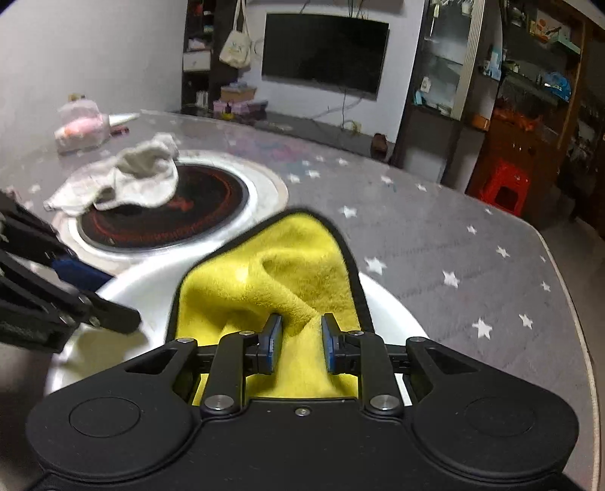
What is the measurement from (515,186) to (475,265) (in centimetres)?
179.5

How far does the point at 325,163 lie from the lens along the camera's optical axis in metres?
0.467

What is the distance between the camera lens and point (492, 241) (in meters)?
0.345

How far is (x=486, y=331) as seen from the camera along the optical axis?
0.699 ft

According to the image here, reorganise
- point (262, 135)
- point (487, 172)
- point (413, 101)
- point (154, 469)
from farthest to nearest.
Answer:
point (487, 172)
point (413, 101)
point (262, 135)
point (154, 469)

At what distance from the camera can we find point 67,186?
312 millimetres

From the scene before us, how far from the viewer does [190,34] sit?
1829 millimetres

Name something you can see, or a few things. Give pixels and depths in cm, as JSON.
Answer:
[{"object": "yellow cloth", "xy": [280, 276], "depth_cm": 15.4}]

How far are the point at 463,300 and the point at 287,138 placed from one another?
1.509ft

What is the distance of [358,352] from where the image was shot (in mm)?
93

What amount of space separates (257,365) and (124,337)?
114 millimetres

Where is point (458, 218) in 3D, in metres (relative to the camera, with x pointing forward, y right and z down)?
(0.382, 0.238, -0.047)

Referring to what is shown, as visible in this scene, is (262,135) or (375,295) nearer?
(375,295)

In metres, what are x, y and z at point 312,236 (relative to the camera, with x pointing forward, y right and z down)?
(0.171, 0.006, -0.008)

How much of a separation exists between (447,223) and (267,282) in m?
0.317

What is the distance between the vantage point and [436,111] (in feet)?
4.975

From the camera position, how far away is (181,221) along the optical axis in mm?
292

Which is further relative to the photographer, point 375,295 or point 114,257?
point 114,257
